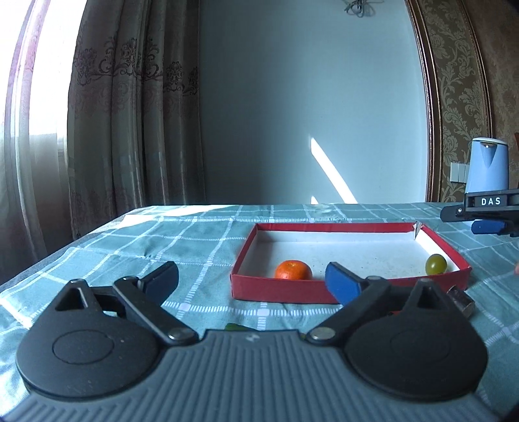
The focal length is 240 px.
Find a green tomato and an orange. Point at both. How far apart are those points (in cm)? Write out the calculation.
Green tomato: pixel (437, 264), depth ≈ 24.8 cm
Orange: pixel (289, 270), depth ≈ 26.8 cm
Gap across the image ≈ 20.7 cm
Depth gap = 26.8 − 24.8 = 2.0 cm
Total distance = √(gap across the image² + depth gap²) = √(20.7² + 2.0²) = 20.8 cm
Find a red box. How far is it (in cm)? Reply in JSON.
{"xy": [393, 251], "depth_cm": 35.4}
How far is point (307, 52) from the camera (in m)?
1.062
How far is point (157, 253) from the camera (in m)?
0.391
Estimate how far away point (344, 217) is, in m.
0.554
